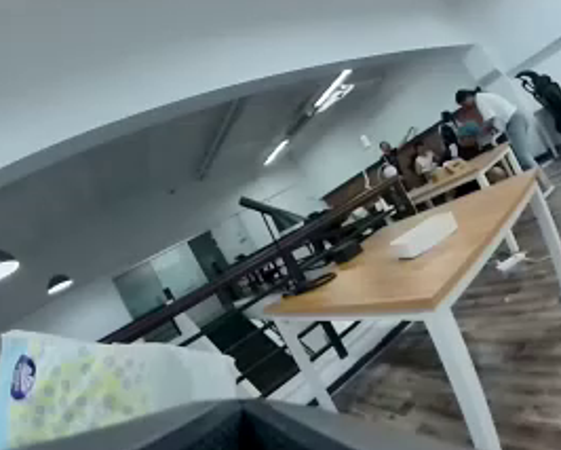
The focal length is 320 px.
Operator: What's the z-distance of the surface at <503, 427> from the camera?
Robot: 100 centimeters.
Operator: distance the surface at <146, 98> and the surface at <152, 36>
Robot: 57 centimeters.
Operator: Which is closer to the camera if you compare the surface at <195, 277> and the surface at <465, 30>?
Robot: The surface at <465, 30>.
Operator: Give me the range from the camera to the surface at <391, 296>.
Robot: 82 centimeters.
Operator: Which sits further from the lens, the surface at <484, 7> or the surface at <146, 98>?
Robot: The surface at <484, 7>.
